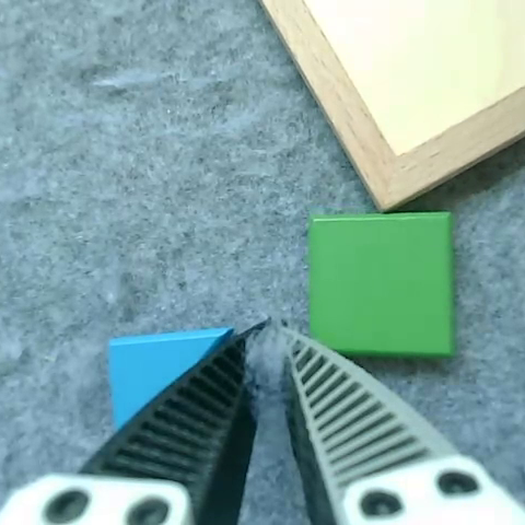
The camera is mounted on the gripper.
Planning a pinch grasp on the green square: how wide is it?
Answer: 3.4 centimeters.
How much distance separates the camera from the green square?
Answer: 12.0 centimeters.
